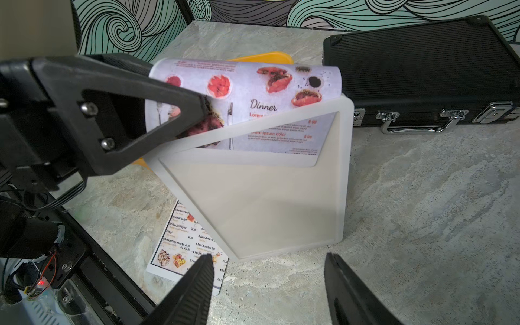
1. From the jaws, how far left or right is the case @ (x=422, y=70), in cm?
27 centimeters to the right, more or less.
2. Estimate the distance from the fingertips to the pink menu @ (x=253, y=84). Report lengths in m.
It measures 0.11 meters.
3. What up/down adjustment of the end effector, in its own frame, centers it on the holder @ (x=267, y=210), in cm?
You'd move 5 centimeters down.
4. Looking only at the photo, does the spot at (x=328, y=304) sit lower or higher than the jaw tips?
In the photo, the spot at (x=328, y=304) appears lower than the jaw tips.
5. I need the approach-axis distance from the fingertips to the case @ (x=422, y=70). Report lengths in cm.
Something like 29 centimeters.
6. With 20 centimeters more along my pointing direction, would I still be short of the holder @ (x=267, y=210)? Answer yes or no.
no
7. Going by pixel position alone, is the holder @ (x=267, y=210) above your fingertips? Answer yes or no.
Yes.
